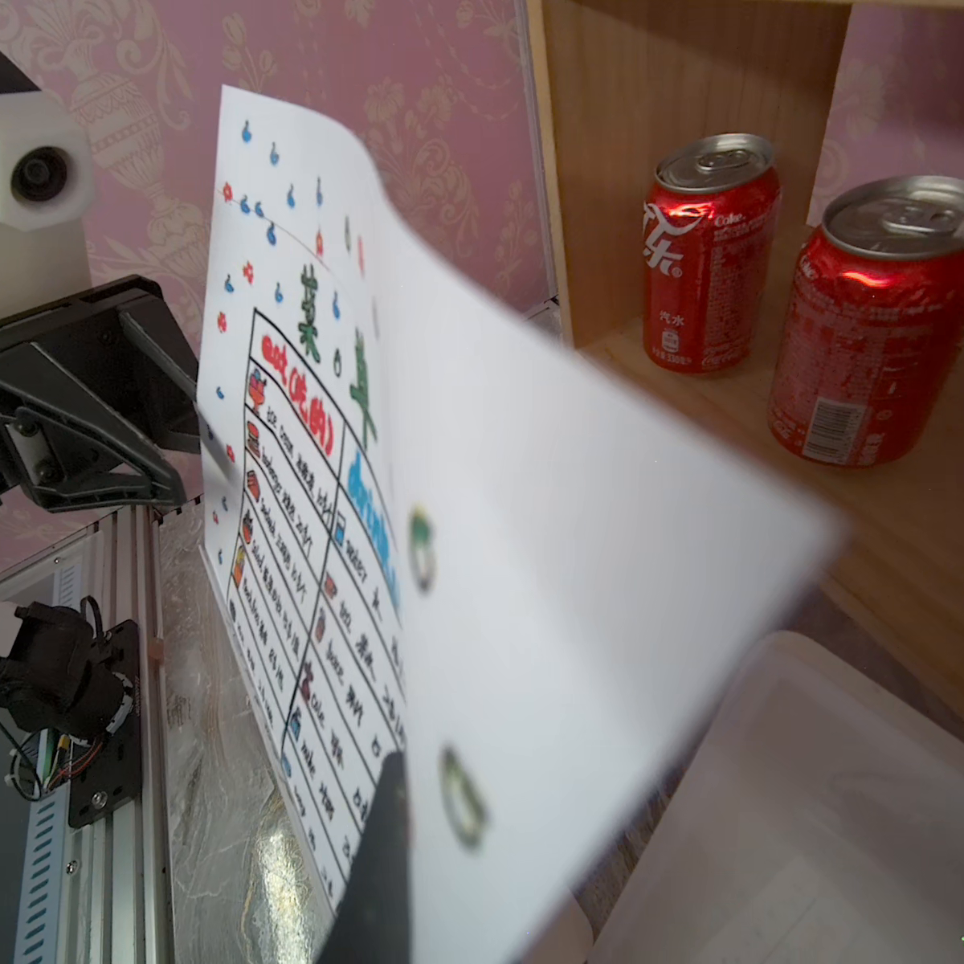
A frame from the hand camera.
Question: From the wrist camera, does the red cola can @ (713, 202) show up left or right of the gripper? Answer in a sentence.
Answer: With respect to the fingers, the red cola can @ (713, 202) is located on the right.

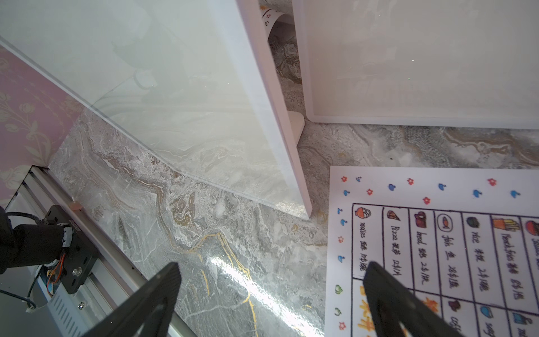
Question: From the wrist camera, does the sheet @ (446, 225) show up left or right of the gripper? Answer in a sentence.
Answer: With respect to the fingers, the sheet @ (446, 225) is located on the right.

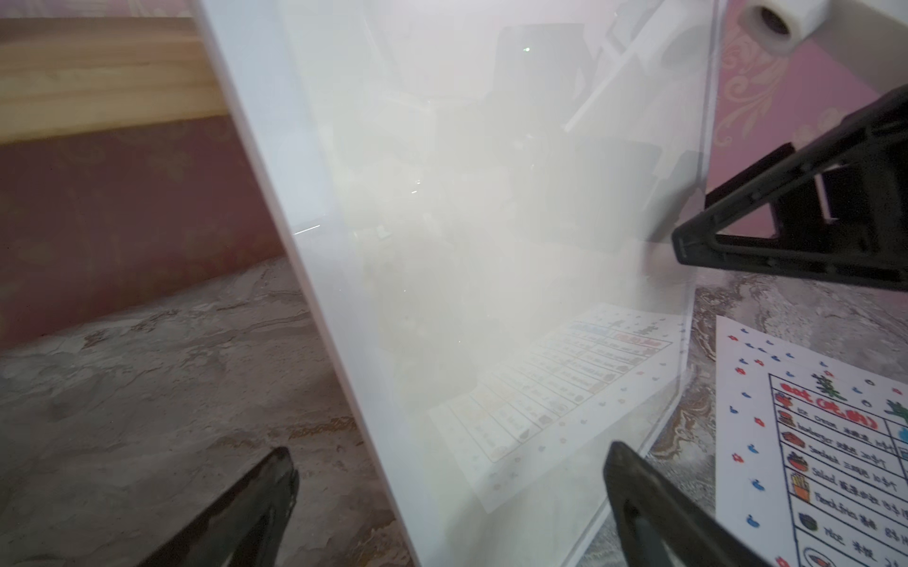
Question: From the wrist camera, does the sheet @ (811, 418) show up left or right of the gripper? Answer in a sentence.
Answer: With respect to the fingers, the sheet @ (811, 418) is located on the right.

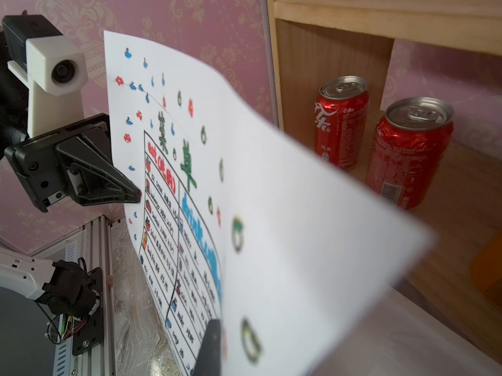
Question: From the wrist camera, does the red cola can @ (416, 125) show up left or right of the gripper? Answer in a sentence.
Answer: With respect to the fingers, the red cola can @ (416, 125) is located on the right.

